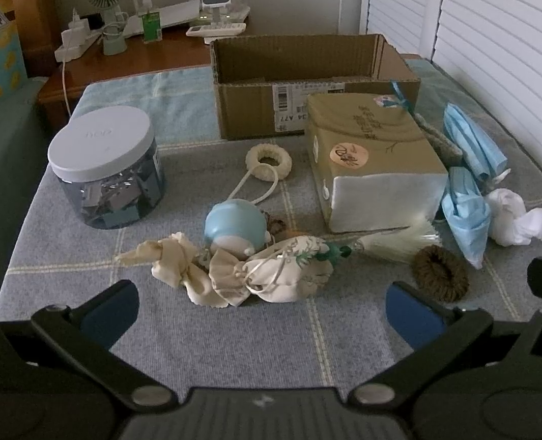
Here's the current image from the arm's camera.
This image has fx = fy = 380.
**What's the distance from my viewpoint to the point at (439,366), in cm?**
7.0 centimeters

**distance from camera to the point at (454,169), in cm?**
30.5 centimeters

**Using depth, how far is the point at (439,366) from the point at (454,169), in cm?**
27.7 centimeters

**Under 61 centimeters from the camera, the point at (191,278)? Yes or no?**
yes

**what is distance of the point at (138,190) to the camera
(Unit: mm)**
306 millimeters

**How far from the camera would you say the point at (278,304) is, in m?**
0.260 meters

